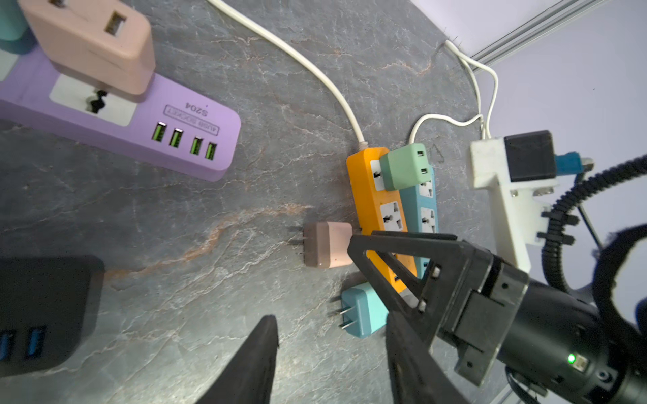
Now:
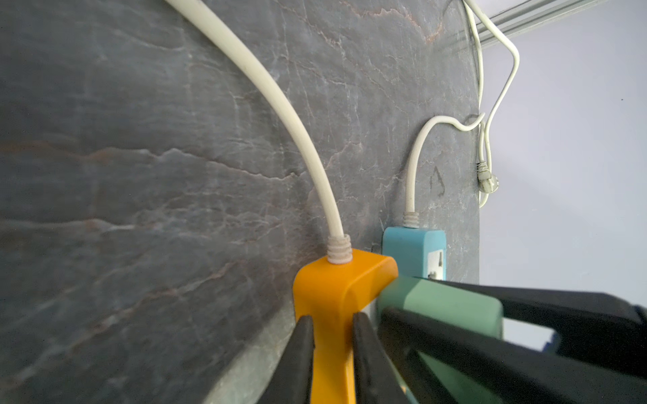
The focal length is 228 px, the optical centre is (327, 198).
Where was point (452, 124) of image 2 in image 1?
[445, 120]
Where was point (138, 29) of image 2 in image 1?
[311, 85]
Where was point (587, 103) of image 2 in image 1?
[565, 96]
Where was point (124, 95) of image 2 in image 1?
[310, 101]
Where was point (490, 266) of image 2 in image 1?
hidden
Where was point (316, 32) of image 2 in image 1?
[357, 79]
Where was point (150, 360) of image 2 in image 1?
[316, 170]
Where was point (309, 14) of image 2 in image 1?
[354, 73]
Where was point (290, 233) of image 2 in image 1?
[351, 150]
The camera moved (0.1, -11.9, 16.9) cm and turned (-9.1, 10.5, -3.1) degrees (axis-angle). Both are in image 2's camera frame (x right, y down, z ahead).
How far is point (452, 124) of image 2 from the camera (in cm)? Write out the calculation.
In image 1: (445, 120)
Lens distortion: small
With the camera's turn undone = (445, 120) rotated by (9.1, -10.5, 3.1) degrees = (407, 90)
Disparity in x = 407 - 452 = -45 px
Pixels from centre = 407 - 327 = 80 px
Depth = (focal length * move right - pixels from centre * move ahead) / disparity = (228 * 0.1 - 80 * 16.9) / (-45) = (22.8 - 1352) / (-45) = -1329.2 / (-45) = 29.5 cm
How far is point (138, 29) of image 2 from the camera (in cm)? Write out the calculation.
In image 1: (311, 85)
Lens distortion: small, but non-square pixels can throw off triangulation
Estimated depth ~ 7.0 cm
